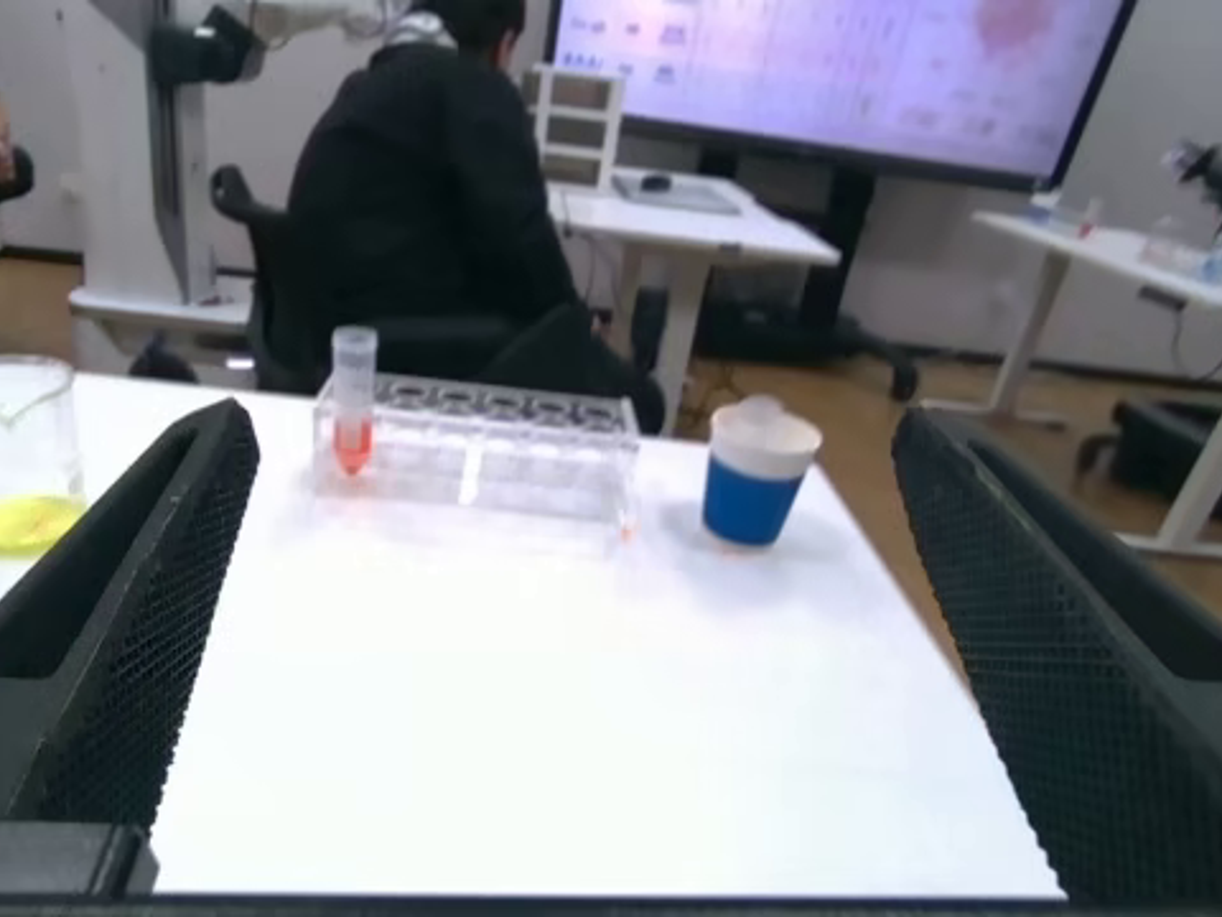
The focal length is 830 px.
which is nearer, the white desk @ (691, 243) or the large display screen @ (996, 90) the white desk
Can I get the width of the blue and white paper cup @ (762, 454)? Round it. ~7 cm
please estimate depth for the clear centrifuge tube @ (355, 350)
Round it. ~58 cm
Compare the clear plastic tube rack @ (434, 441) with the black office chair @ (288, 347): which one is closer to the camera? the clear plastic tube rack
